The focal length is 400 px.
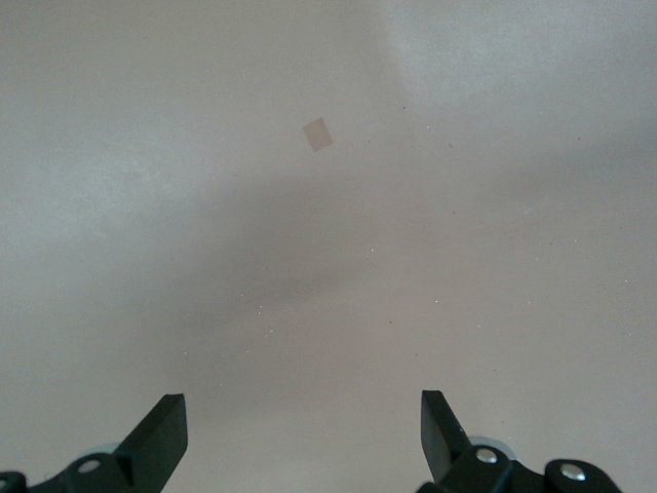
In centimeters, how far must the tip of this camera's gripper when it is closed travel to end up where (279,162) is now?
32.5

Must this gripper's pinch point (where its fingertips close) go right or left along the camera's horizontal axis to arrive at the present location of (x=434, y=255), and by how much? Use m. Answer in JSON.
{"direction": "right", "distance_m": 0.130}

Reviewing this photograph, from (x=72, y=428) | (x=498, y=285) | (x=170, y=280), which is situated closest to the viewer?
(x=498, y=285)

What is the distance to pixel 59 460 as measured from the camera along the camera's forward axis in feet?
2.02

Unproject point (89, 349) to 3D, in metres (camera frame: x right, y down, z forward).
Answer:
(-0.334, 0.136, 0.544)

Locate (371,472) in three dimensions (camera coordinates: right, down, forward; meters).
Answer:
(0.058, 0.324, 0.577)

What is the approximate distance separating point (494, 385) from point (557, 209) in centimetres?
23.8

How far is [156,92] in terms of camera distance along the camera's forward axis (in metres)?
0.43

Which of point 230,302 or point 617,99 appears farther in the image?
point 230,302

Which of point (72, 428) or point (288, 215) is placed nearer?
point (288, 215)

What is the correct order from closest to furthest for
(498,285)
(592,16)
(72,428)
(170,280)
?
(592,16) → (498,285) → (170,280) → (72,428)

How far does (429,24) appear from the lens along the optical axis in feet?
1.27

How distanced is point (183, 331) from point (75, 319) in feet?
0.49

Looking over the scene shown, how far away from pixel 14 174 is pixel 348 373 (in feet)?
1.56

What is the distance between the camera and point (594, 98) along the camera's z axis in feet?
1.31

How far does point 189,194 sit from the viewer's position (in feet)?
1.52

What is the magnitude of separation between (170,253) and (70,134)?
174 millimetres

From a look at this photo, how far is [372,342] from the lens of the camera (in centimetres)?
50.7

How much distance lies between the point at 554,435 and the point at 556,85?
0.44m

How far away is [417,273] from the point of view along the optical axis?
473 mm

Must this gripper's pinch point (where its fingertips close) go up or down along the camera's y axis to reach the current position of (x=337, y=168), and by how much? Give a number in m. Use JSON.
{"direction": "up", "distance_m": 0.153}

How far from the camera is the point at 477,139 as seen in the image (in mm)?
419

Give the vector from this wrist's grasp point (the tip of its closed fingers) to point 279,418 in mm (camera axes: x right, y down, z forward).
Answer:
(-63, 173, 393)

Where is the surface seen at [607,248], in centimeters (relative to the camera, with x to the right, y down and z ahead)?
(31.2, -0.3, 44.6)

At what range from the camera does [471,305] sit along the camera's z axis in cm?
48.1

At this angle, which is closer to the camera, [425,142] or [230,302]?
[425,142]

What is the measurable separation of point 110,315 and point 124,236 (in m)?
0.12
